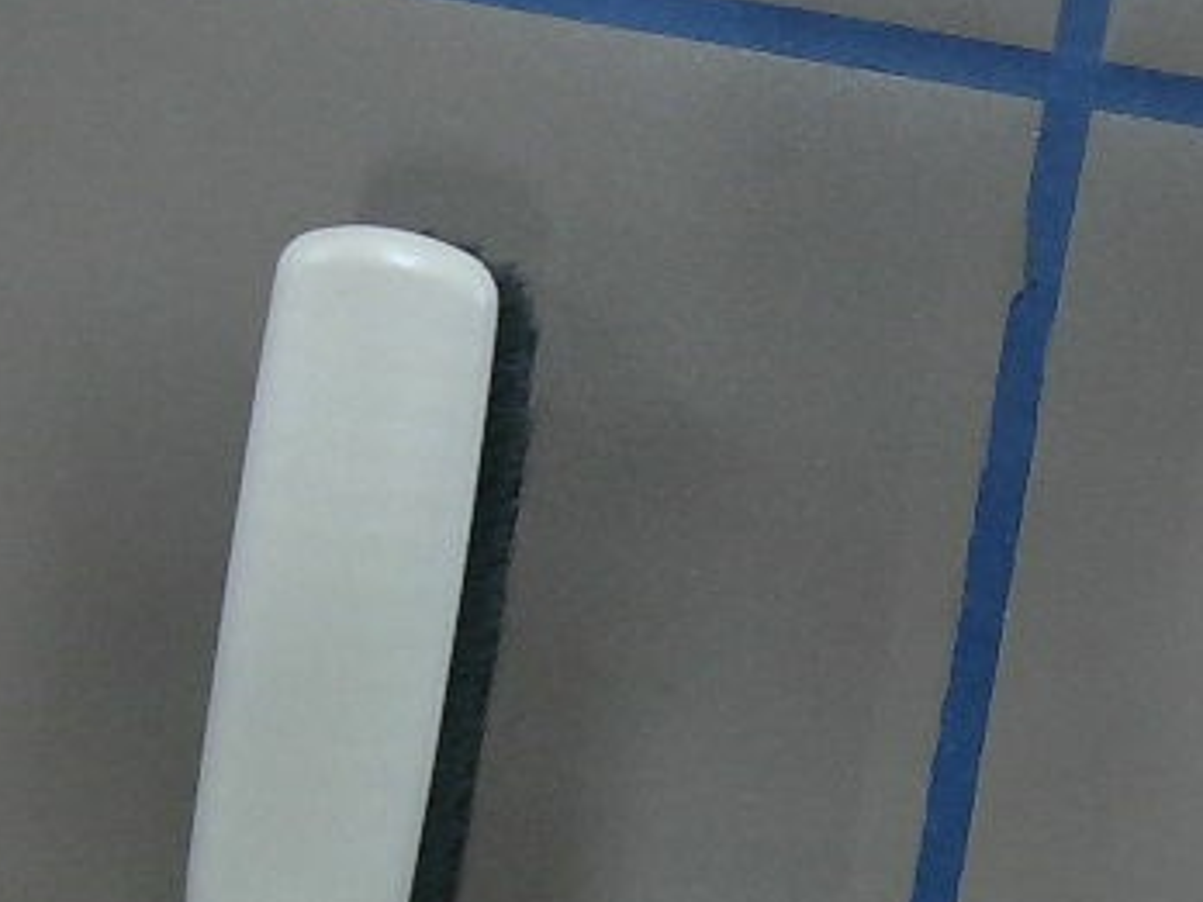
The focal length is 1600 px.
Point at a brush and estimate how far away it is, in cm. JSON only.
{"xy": [371, 533], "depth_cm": 29.6}
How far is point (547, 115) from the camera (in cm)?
32.8
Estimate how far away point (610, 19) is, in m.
0.328
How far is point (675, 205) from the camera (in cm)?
32.9
